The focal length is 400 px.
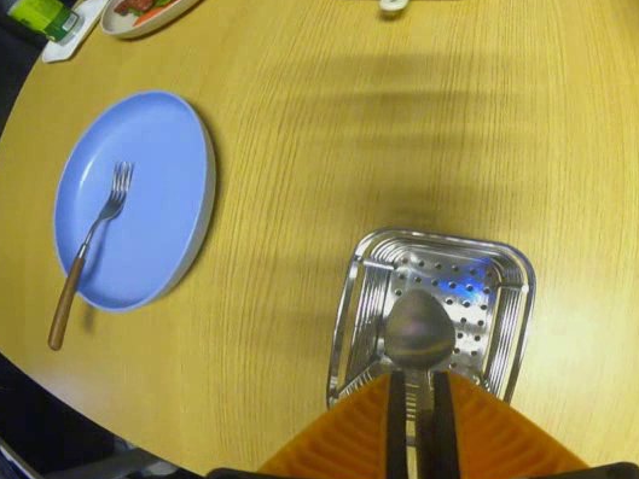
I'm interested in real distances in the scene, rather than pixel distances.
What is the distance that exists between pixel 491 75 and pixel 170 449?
0.45m

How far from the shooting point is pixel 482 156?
0.24 m

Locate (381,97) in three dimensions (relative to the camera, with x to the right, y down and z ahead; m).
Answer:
(0.041, -0.120, 0.271)

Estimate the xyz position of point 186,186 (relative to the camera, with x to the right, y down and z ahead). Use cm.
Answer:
(-11.0, -4.7, 30.9)

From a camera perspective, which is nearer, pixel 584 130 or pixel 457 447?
pixel 457 447

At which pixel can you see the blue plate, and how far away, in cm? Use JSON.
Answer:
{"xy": [176, 198], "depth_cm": 31.2}

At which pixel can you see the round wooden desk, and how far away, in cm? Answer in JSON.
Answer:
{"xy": [581, 138], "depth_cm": 21.3}

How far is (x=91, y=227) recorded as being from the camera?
0.34 metres

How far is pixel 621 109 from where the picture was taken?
203mm

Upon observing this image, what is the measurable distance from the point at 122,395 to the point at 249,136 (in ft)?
0.99

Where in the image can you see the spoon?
(419, 332)

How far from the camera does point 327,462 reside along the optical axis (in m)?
0.09

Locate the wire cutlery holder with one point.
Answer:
[484, 282]

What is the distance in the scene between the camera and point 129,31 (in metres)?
0.38

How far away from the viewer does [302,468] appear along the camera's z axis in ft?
0.28

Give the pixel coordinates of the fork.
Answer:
(67,298)

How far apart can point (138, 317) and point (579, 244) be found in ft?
1.16

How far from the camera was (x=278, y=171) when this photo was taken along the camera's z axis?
11.47 inches

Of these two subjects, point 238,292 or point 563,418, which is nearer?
point 563,418

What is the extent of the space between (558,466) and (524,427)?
0.02 metres

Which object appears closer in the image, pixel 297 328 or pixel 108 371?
pixel 297 328

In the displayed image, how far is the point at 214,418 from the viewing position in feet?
0.94
